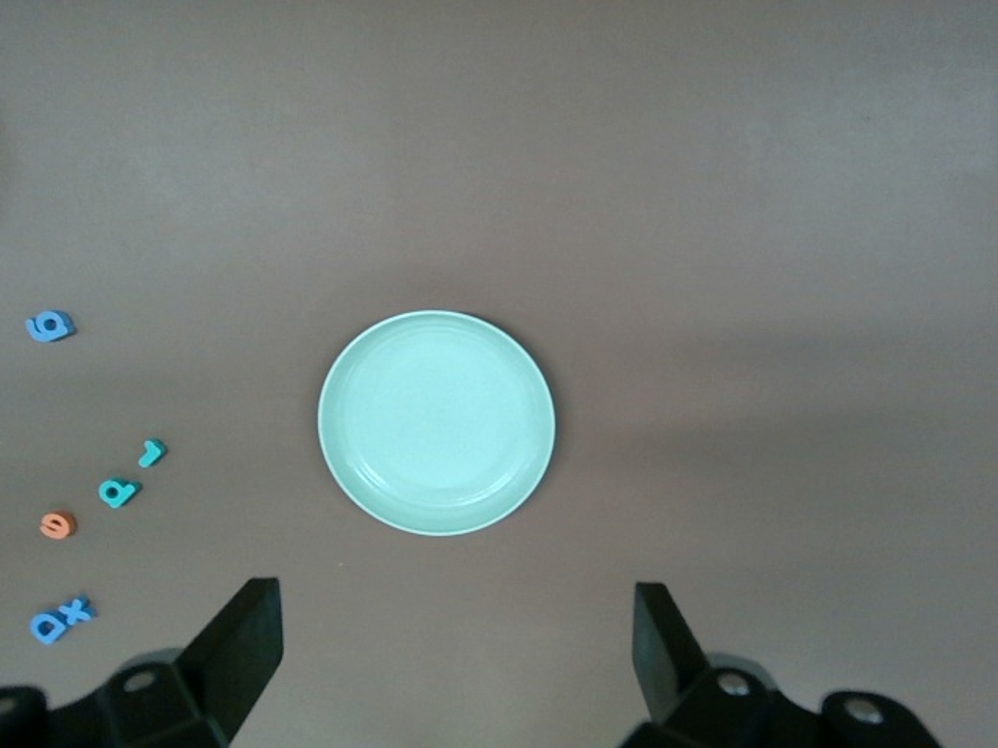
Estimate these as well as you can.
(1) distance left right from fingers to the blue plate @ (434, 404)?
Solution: Left 4.5 cm.
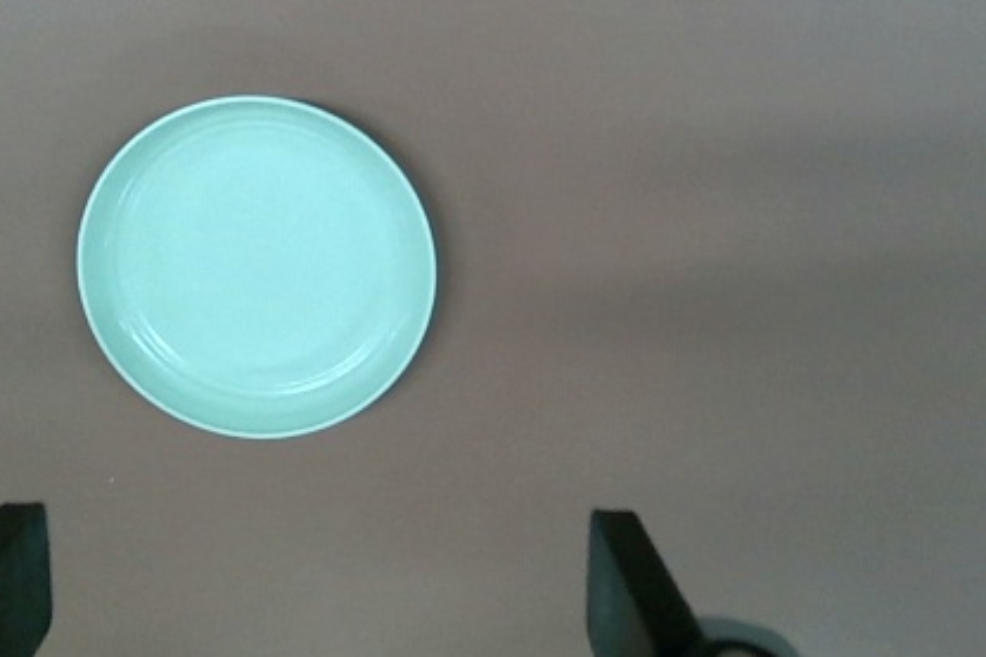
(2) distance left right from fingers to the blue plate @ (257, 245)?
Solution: Left 6.0 cm.
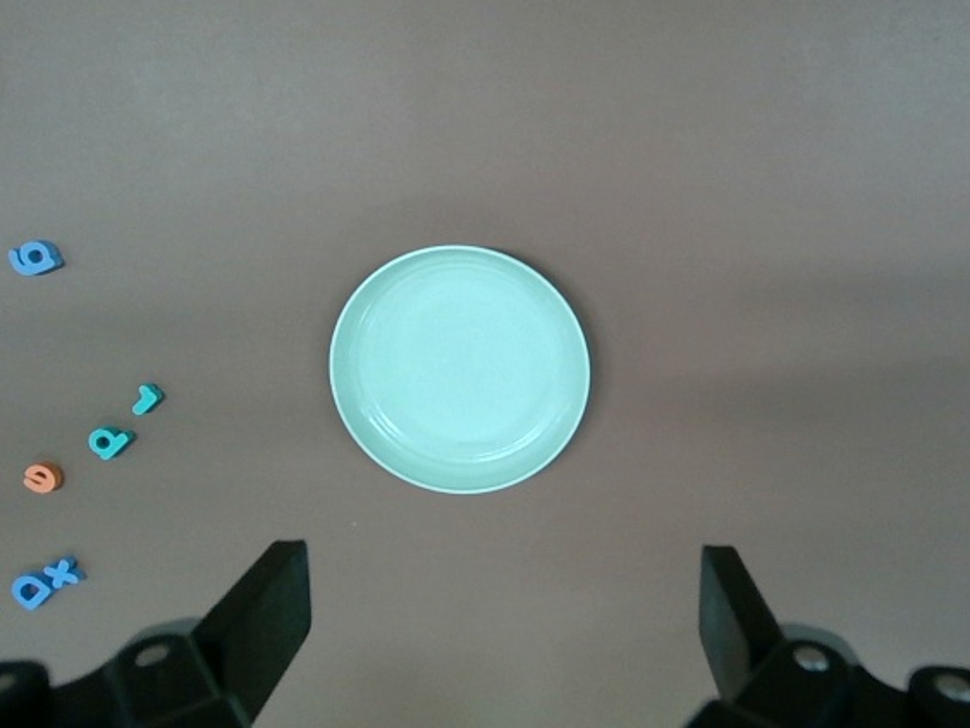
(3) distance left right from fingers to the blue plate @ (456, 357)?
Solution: Left 6.3 cm.
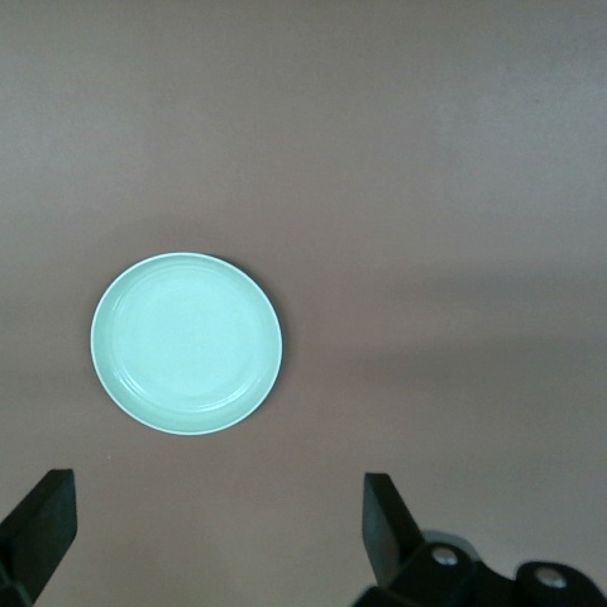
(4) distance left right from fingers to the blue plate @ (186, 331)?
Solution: Left 6.0 cm.
